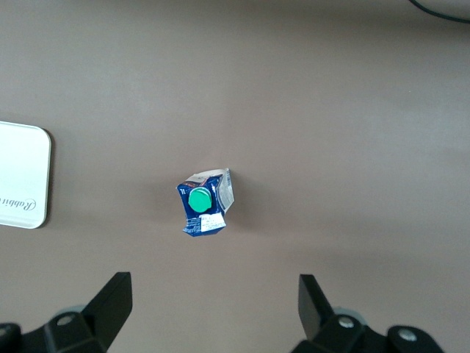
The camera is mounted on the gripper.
For the green cap, the width is 3.2 centimetres.
The distance between the lens and the green cap is 41.0 centimetres.
